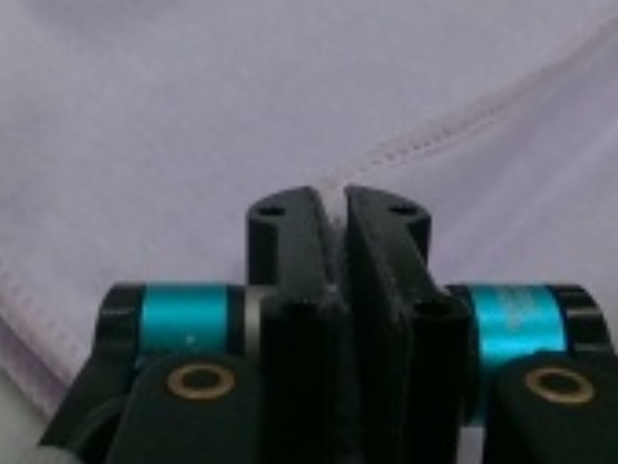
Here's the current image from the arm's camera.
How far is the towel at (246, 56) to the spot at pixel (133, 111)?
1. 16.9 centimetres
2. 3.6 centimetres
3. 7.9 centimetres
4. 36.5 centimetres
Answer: 2
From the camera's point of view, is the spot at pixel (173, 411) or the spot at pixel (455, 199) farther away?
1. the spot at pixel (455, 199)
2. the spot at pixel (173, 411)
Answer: 1
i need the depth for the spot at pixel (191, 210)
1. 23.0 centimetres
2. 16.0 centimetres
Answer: 2
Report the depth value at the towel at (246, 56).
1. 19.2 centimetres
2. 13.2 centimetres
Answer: 1
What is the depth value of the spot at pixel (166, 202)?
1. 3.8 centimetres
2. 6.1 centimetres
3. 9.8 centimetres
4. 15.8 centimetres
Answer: 4
